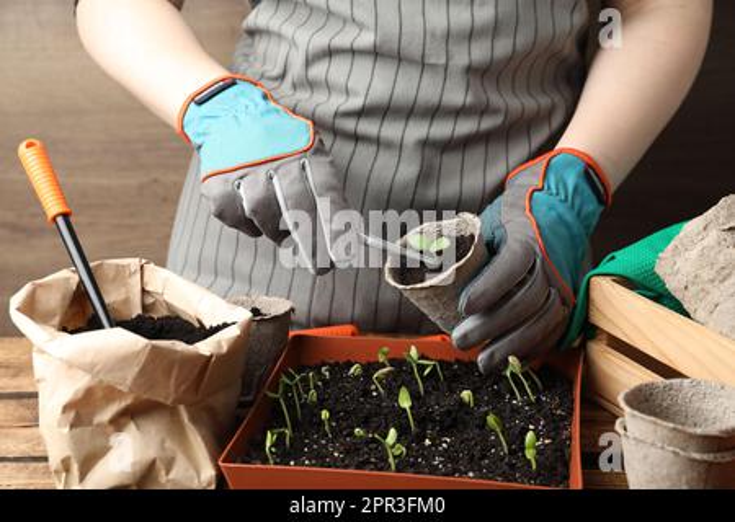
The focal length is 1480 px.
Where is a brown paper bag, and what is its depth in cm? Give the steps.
Pixel: (131, 379)
Endpoints: (61, 271), (203, 486)
Apparent span = sqrt((203 - 61)**2 + (486 - 271)**2) = 258 px
Physical span ~ 20.6 cm
Depth = focal length * physical span / apparent span = 1480 * 20.6 / 258 = 118.2 cm
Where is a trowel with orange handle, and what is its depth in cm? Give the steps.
Pixel: (61, 219)
Endpoints: (26, 141), (108, 327)
Apparent span = sqrt((108 - 26)**2 + (327 - 141)**2) = 203 px
Physical span ~ 17.4 cm
Depth = focal length * physical span / apparent span = 1480 * 17.4 / 203 = 126.9 cm
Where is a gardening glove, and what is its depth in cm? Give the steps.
Pixel: (533, 258)
Endpoints: (485, 372), (575, 150)
Apparent span = sqrt((575 - 485)**2 + (372 - 150)**2) = 240 px
Physical span ~ 22.5 cm
Depth = focal length * physical span / apparent span = 1480 * 22.5 / 240 = 138.8 cm
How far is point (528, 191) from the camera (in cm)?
145.5
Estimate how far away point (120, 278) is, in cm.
133.3
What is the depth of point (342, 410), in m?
1.26
